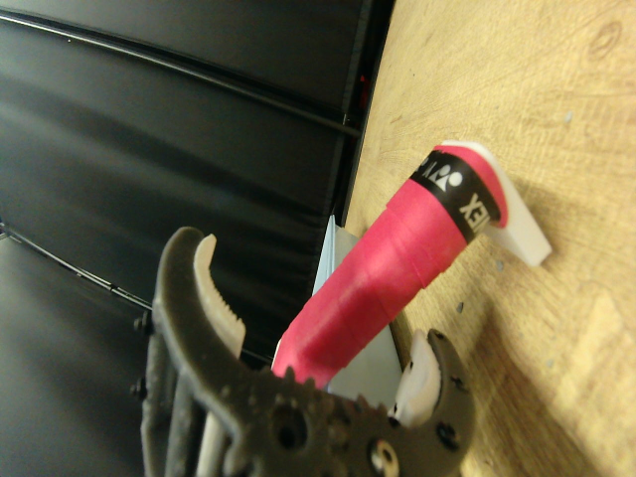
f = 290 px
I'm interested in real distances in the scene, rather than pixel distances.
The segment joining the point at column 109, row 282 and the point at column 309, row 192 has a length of 21 inches.
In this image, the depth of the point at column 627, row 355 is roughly 2 inches.
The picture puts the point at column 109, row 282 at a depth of 28 inches.
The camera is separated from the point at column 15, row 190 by 26 inches.
